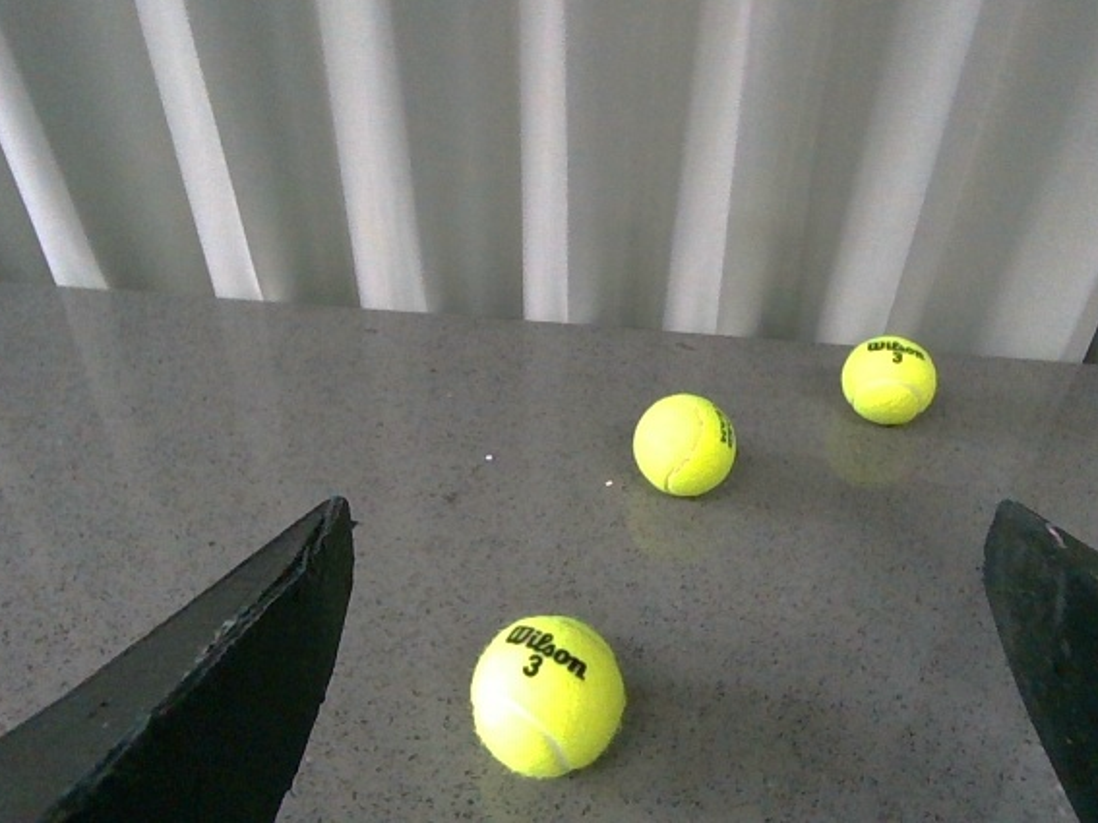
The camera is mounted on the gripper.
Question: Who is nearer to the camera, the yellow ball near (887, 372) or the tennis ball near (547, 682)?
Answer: The tennis ball.

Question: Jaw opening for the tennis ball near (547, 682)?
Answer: 0.067 meters.

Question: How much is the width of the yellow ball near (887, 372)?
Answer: 0.067 meters.

